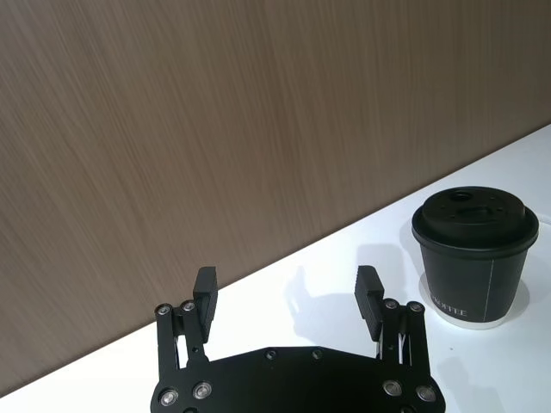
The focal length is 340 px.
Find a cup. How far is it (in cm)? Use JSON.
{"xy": [475, 232], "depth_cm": 24.5}
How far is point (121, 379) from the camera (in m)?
0.34
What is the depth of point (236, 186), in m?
0.40
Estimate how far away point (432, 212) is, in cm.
27.3
